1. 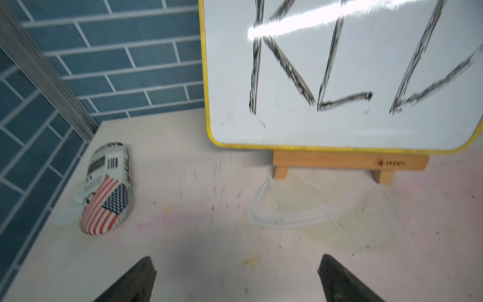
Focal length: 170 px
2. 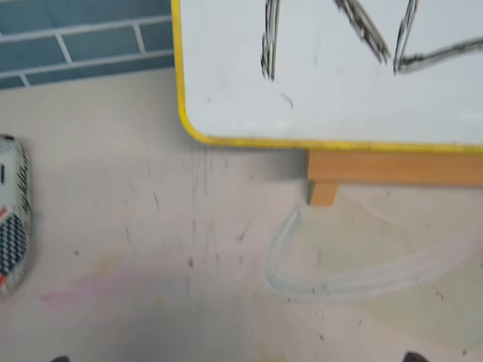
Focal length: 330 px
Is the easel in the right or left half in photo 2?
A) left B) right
B) right
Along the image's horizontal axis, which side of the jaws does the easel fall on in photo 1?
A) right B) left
A) right
